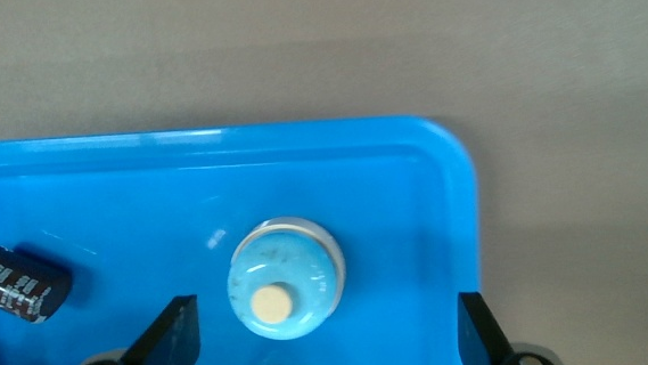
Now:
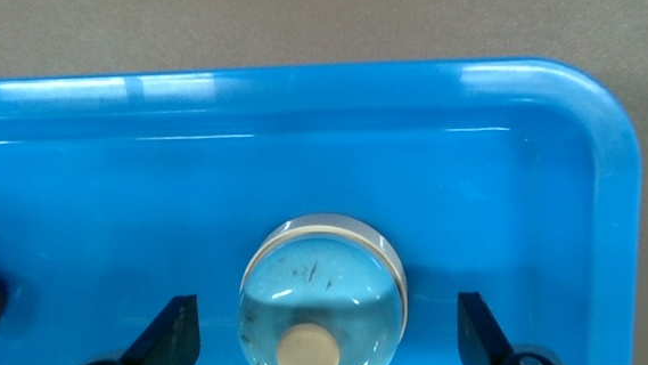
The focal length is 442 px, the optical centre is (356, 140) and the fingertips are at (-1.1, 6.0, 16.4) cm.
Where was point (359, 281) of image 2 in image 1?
[303, 256]
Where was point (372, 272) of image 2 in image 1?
[312, 250]
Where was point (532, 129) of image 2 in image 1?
[414, 157]
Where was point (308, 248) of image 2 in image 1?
[272, 239]
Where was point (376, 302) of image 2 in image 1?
[315, 269]
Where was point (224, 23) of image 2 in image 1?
[217, 91]
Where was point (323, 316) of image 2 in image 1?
[281, 280]
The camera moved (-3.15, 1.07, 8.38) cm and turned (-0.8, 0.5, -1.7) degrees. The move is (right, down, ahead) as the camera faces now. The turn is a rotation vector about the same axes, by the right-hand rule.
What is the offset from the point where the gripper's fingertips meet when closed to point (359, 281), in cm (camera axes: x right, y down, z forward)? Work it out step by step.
In image 1: (303, 256)
Lens distortion: small
Corrected for the turn = (303, 256) rotated by (0.8, -0.5, 1.7) degrees = (296, 248)
Disparity in x = 296 − 359 = -63 px
Pixels from centre = 296 − 356 = -60 px
Depth = (focal length × move right − pixels from centre × move ahead) ÷ disparity = (442 × (-3.15) − (-60) × 8.38) ÷ (-63) = (-1392.3 − (-502.8)) ÷ (-63) = -889.5 ÷ (-63) = 14.1 cm
Right of the camera = (x − centre x) × depth ÷ focal length = (359 − 356) × 14.1 ÷ 442 = 0.1 cm
Down from the camera = (y − centre y) × depth ÷ focal length = (281 − 140) × 14.1 ÷ 442 = 4.5 cm
Offset = (right, down, depth) − fingertips = (0.1, 4.5, 14.1) − (-1.1, 6.0, 16.4) = (1.2, -1.5, -2.3) cm
If I closed now, would that point be between the fingertips? maybe
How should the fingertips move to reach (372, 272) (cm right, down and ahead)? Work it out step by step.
In image 1: (312, 250)
Lens distortion: small
Corrected for the turn = (312, 250) rotated by (0.8, -0.5, 1.7) degrees = (305, 242)
Disparity in x = 305 − 372 = -67 px
Pixels from centre = 305 − 356 = -51 px
Depth = (focal length × move right − pixels from centre × move ahead) ÷ disparity = (442 × (-3.15) − (-51) × 8.38) ÷ (-67) = (-1392.3 − (-427.38)) ÷ (-67) = -964.92 ÷ (-67) = 14.4 cm
Right of the camera = (x − centre x) × depth ÷ focal length = (372 − 356) × 14.4 ÷ 442 = 0.5 cm
Down from the camera = (y − centre y) × depth ÷ focal length = (272 − 140) × 14.4 ÷ 442 = 4.3 cm
Offset = (right, down, depth) − fingertips = (0.5, 4.3, 14.4) − (-1.1, 6.0, 16.4) = (1.6, -1.7, -2.0) cm
If I closed now, would that point be between the fingertips? no
